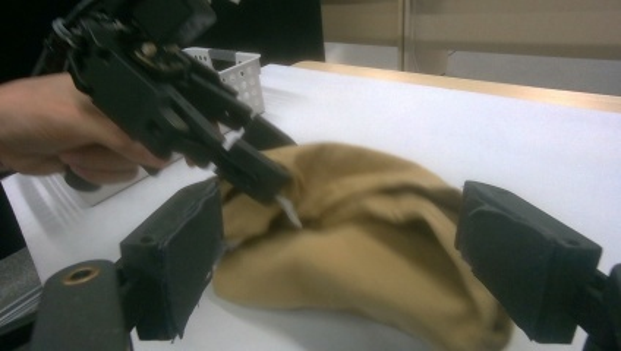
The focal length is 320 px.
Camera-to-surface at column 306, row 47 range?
Its depth is about 40.5 inches.

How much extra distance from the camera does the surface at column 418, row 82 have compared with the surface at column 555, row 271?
I'd say 18.8 inches.

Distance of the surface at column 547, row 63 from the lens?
About 50.6 inches.

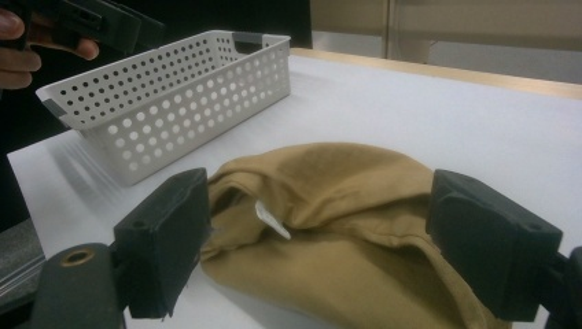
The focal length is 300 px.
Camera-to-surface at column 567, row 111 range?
Its depth is about 13.0 inches.

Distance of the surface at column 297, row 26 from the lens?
About 39.3 inches.

